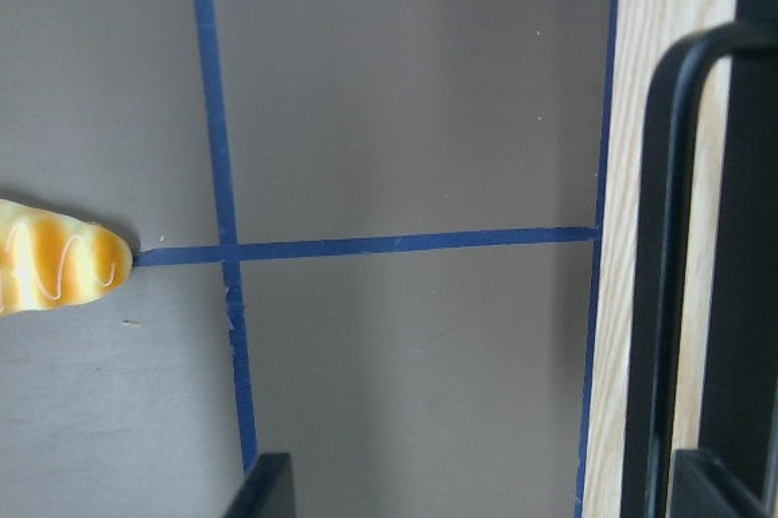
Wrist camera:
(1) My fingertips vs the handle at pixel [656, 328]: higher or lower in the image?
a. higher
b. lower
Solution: b
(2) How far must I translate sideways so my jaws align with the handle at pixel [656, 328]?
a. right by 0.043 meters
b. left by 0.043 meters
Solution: a
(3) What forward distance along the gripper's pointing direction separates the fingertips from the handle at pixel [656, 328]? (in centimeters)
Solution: 0.7 centimeters
